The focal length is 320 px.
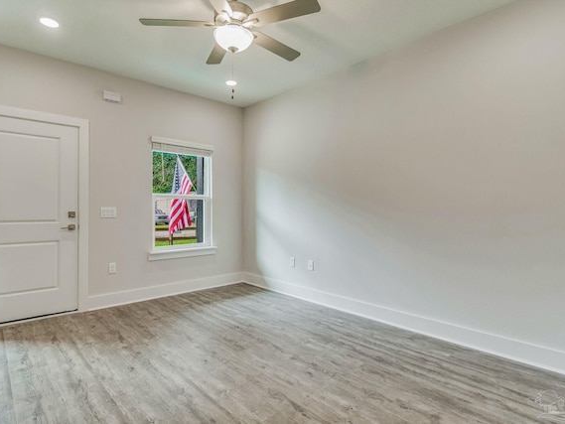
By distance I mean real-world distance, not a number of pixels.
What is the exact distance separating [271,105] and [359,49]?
1.64m

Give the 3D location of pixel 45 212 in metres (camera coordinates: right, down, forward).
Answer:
(-2.46, 0.00, 3.29)

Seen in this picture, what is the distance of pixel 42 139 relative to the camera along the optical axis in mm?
3268

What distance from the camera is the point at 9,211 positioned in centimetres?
310

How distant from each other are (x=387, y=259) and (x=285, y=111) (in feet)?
7.73

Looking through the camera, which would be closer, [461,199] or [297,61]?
[461,199]

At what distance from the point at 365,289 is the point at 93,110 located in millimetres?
3613

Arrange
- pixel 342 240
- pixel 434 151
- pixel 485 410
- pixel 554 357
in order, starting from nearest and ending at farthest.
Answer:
pixel 485 410 → pixel 554 357 → pixel 434 151 → pixel 342 240

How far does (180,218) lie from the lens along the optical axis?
449 centimetres

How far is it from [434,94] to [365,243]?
157cm

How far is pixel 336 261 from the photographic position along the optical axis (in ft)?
12.4

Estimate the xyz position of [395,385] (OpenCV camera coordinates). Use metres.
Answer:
(0.74, 1.14, 2.15)

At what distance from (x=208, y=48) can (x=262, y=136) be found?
1707mm

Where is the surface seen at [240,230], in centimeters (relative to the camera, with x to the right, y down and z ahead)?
(-65, 29, 505)

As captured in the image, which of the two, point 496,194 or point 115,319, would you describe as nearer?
point 496,194

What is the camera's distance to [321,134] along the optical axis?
395cm

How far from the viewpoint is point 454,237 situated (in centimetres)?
288

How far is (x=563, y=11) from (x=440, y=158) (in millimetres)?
1251

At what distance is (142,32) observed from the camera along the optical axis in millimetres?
2860

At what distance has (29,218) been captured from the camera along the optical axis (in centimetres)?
321

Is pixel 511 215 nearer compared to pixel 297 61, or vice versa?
pixel 511 215

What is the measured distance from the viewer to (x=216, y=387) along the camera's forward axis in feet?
6.86

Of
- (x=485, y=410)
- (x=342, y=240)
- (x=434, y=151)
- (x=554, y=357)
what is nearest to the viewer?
(x=485, y=410)
